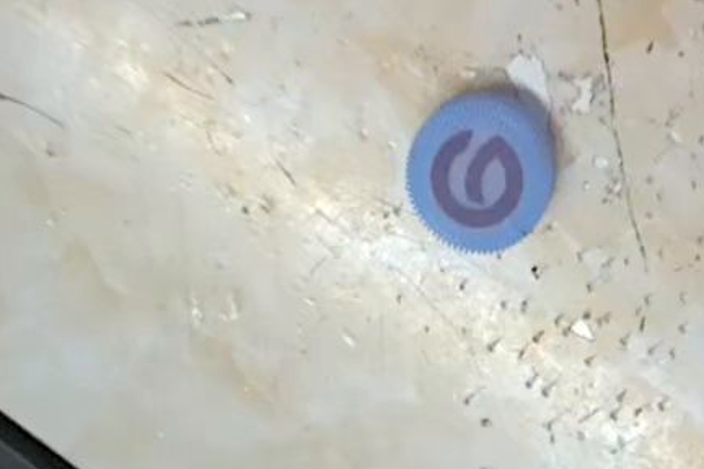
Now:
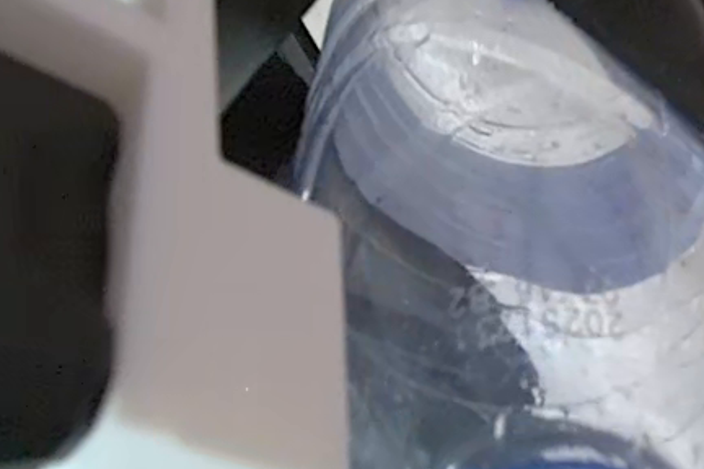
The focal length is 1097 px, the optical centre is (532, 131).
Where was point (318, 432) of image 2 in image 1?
moved
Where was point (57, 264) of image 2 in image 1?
moved
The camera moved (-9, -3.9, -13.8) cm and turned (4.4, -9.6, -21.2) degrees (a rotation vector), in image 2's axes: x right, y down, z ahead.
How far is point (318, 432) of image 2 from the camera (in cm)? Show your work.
Same point in image 1: it moved, so can't triangulate
Depth ≈ 8.2 cm
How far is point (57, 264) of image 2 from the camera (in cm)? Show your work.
Same point in image 1: it moved, so can't triangulate
Depth ≈ 7.3 cm
